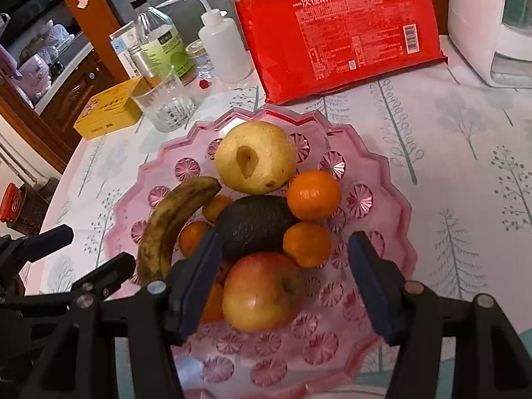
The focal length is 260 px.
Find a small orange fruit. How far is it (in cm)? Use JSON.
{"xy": [315, 194], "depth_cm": 20.5}
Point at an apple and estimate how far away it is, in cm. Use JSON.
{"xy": [265, 284], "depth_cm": 16.6}
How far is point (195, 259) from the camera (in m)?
0.093
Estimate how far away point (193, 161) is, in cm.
27.8
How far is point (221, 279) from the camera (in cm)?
21.2
